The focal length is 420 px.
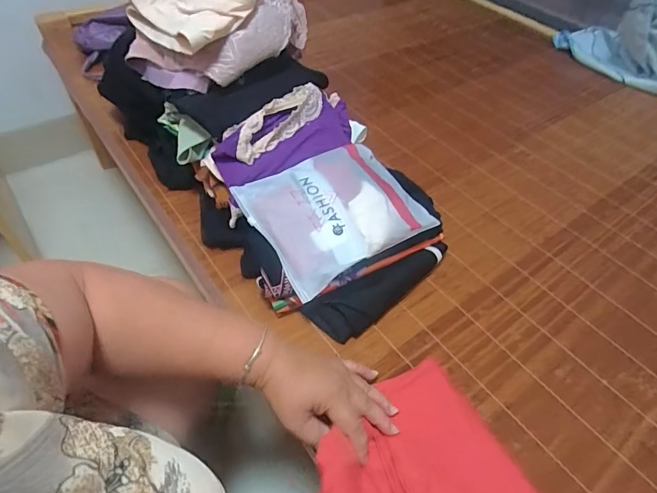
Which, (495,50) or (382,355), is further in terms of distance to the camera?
(495,50)

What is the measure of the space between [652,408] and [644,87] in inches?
36.67

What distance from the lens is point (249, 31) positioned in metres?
0.579

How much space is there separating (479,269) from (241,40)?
1.554ft

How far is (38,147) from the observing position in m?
1.344

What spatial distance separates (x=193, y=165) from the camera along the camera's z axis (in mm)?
657

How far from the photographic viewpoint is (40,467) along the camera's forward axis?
0.195 m

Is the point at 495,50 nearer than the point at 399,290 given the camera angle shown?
No

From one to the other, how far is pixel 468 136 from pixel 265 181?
50.1 centimetres

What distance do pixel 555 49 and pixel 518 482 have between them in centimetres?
124.7

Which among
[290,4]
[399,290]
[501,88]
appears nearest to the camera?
[399,290]

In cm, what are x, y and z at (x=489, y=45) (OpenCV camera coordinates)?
(48.4, -60.3, 125.0)

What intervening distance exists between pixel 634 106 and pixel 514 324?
0.825 metres

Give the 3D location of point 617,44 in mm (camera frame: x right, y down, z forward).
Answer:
(827, -578, 1190)

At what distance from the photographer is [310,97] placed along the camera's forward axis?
0.606 meters

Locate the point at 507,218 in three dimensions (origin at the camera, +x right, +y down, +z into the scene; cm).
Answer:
(30.3, -4.7, 70.7)

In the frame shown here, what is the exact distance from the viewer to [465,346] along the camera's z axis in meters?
0.531

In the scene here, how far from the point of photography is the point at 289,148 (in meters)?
0.600

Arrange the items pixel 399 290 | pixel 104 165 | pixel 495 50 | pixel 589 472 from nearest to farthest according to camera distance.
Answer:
1. pixel 589 472
2. pixel 399 290
3. pixel 495 50
4. pixel 104 165

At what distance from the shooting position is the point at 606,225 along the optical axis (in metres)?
0.712

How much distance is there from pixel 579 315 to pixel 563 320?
0.030 metres

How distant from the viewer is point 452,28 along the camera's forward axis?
4.368ft

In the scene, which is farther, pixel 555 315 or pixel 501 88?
pixel 501 88
